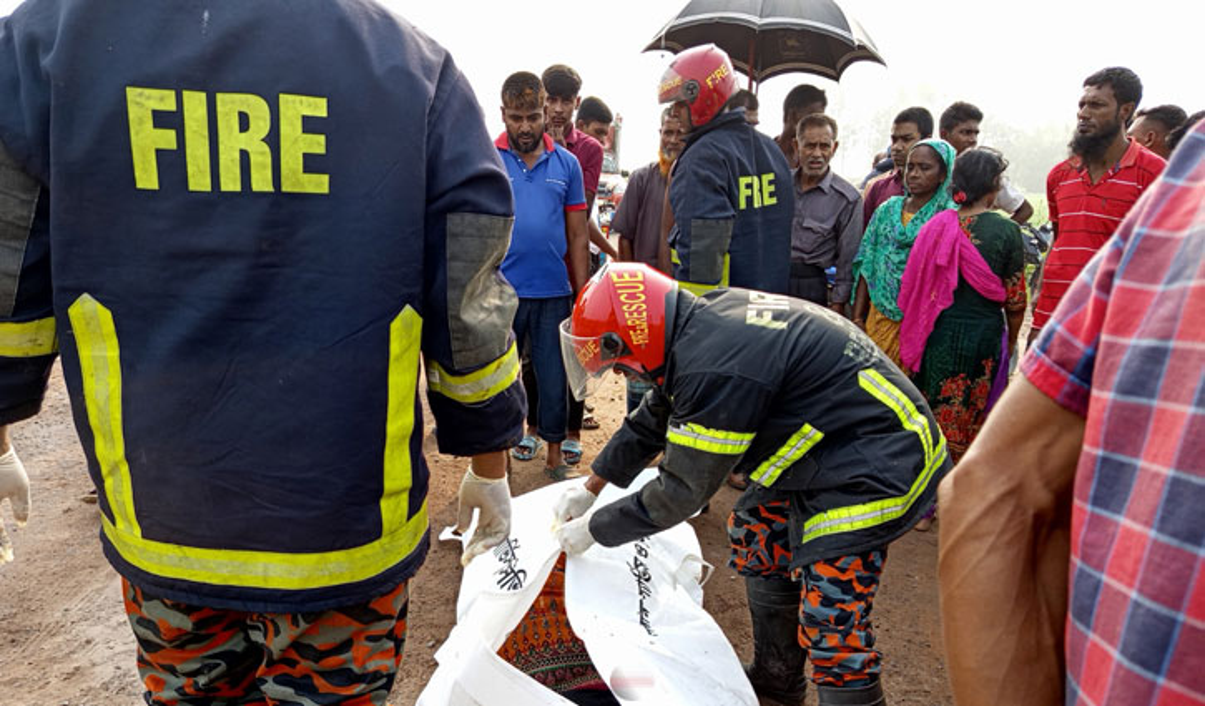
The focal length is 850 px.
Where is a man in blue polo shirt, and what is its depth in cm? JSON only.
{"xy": [542, 251], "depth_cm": 305.1}
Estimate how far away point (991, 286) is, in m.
2.707
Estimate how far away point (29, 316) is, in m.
1.181
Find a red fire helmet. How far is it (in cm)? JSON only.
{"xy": [617, 326], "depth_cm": 180.1}
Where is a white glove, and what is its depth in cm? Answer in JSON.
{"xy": [487, 512], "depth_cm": 154.7}
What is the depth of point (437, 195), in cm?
122.9
